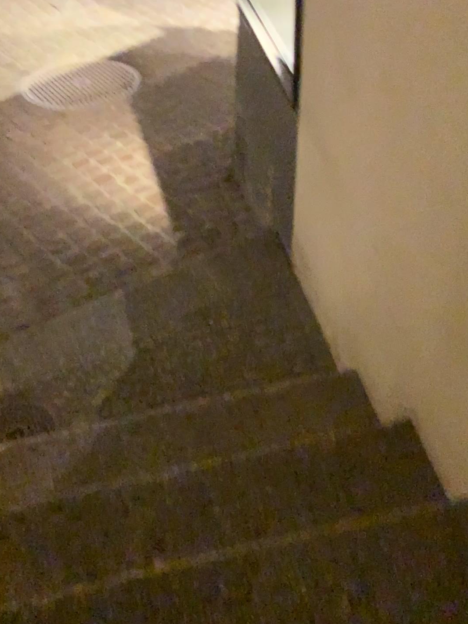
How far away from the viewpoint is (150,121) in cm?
401

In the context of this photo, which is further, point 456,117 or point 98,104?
point 98,104

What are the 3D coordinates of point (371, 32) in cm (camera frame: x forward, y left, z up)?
(154, -30, 60)

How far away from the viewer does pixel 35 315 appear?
105 inches

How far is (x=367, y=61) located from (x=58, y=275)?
67.1 inches

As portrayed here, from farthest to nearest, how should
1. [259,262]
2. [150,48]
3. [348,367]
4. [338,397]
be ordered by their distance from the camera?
[150,48] → [259,262] → [348,367] → [338,397]

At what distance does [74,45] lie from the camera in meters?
4.91

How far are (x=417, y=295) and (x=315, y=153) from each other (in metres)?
0.80

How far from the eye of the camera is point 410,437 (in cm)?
166

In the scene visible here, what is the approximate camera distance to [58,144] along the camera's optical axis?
3.80 m

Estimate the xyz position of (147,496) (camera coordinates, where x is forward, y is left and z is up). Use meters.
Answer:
(1.63, 0.21, -0.44)

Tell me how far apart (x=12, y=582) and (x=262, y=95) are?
2081mm

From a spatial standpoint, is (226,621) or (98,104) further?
(98,104)

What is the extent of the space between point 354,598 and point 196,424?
0.94 meters

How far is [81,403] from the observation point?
7.21 feet

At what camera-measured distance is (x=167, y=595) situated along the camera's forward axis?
4.04 ft

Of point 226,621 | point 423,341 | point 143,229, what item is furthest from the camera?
point 143,229

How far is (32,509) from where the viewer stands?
5.25 feet

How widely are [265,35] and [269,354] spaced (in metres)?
1.30

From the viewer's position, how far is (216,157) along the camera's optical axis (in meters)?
3.68

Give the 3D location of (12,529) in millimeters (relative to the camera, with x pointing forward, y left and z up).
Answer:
(1532, 501, -491)

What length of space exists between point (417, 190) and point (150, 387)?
1171mm

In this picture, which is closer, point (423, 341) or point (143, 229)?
point (423, 341)
